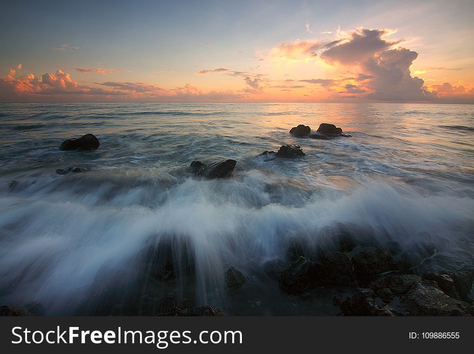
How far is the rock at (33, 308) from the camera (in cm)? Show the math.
Edges: (23, 308), (44, 308)
Physical size: about 33.1 cm
Size in pixels = 44 - 23 = 21 px
Focal length: about 210 px
Distance from the camera = focal length * physical size / size in pixels = 210 * 33.1 / 21 = 331.0 cm
